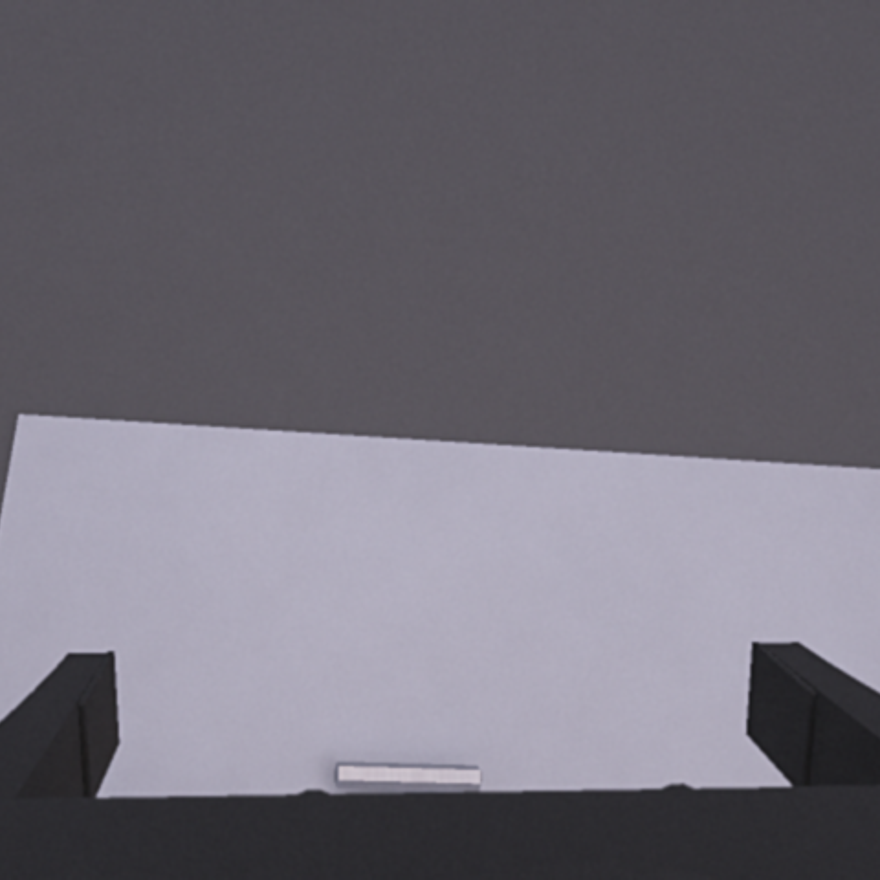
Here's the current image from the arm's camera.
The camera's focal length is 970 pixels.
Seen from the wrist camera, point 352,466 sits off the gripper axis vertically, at 0.6 centimetres up.
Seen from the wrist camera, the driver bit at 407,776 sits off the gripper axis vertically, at 6.1 centimetres down.
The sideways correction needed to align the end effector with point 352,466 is 0.9 centimetres to the left.
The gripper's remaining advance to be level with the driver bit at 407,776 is 8.5 centimetres.
